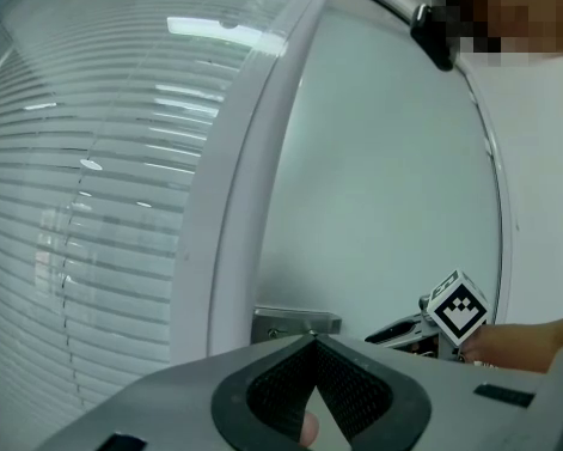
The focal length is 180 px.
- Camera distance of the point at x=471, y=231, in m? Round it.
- The point at x=471, y=231 sits about 0.33 metres away.
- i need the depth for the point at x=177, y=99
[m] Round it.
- About 0.19 metres.
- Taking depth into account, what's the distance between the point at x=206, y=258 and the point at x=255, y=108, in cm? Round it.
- About 17 centimetres, straight-line.
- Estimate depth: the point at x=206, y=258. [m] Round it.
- Approximately 0.17 metres.
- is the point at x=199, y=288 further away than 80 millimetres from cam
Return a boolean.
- True
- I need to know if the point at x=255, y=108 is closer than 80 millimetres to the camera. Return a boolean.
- False
